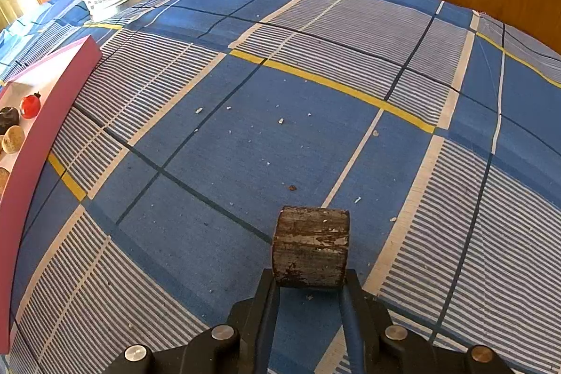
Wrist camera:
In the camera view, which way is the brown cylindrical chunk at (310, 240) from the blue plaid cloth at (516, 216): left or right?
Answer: Left.
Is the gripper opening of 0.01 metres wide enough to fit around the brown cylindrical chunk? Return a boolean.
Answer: False
